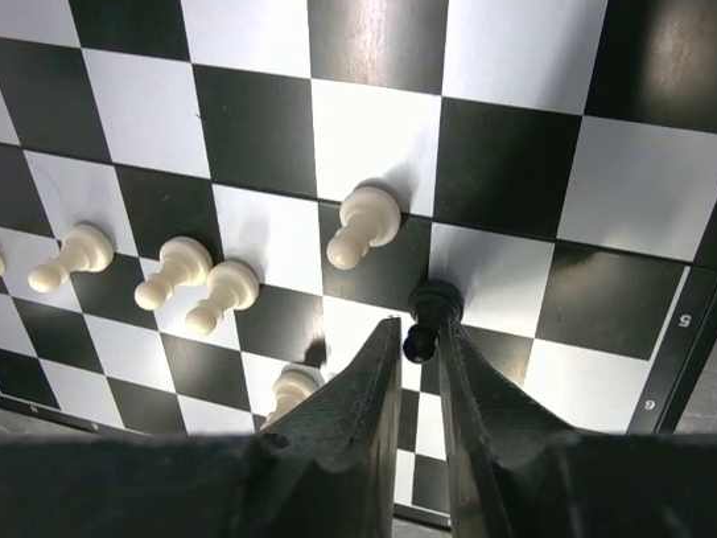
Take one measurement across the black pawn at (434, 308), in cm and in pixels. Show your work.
Physical span: about 2.2 cm
Opposite edges: (429, 359), (438, 280)
Span in the image = sqrt((438 - 429)^2 + (359 - 280)^2) = 80 px
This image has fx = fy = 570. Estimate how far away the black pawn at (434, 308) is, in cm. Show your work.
Distance = focal length * physical span / span in the image = 570 * 2.2 / 80 = 15.7 cm
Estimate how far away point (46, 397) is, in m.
0.24
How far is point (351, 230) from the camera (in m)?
0.14
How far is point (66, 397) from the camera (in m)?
0.24
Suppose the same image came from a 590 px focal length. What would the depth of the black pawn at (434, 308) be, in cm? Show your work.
Distance = focal length * physical span / span in the image = 590 * 2.2 / 80 = 16.2 cm
